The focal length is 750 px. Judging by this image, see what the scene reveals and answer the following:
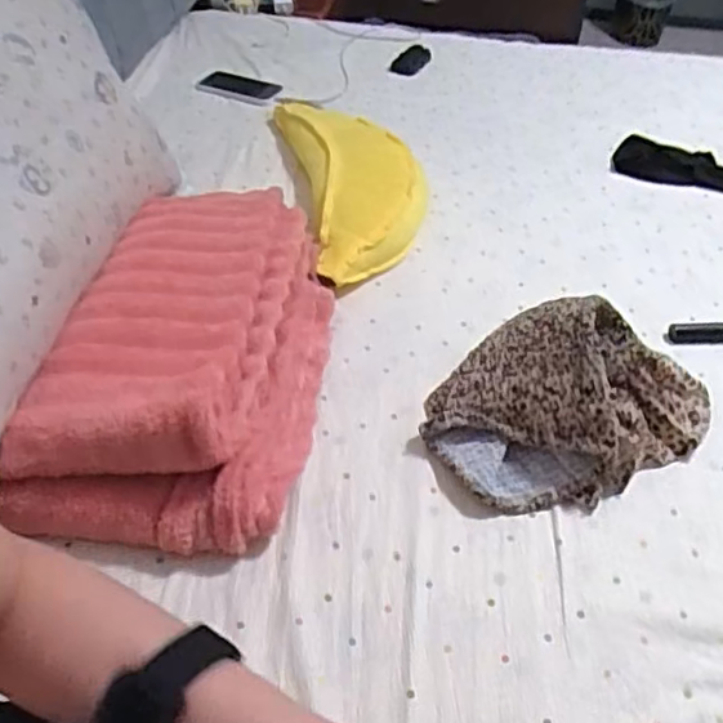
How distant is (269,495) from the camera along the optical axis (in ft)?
2.154

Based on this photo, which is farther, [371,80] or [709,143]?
[371,80]

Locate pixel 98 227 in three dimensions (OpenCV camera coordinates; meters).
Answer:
(-0.277, -0.143, 0.804)

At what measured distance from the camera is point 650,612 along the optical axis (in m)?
0.626

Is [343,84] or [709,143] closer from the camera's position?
[709,143]

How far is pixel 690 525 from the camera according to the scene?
2.270ft

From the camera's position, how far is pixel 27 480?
64.1cm

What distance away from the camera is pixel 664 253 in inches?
40.70

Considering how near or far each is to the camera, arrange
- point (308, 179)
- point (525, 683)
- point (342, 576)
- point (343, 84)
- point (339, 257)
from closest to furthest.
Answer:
1. point (525, 683)
2. point (342, 576)
3. point (339, 257)
4. point (308, 179)
5. point (343, 84)

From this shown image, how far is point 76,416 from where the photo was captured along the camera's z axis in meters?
0.630

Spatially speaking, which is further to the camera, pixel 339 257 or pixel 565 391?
pixel 339 257

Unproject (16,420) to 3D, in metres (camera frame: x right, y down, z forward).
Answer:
(-0.285, 0.048, 0.641)

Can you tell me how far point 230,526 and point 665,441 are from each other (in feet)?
1.452

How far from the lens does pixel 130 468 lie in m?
0.630

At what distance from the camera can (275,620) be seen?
2.028 ft

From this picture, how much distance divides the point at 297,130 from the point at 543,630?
2.615 ft

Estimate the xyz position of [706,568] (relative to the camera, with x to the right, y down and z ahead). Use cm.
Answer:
(30.7, 18.4, 65.5)

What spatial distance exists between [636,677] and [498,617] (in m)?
0.116

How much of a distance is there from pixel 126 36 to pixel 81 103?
0.557 metres

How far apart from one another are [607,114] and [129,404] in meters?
1.089

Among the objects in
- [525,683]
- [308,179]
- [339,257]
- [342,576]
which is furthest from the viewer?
[308,179]

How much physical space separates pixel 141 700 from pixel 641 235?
933 millimetres

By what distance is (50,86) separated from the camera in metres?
0.803
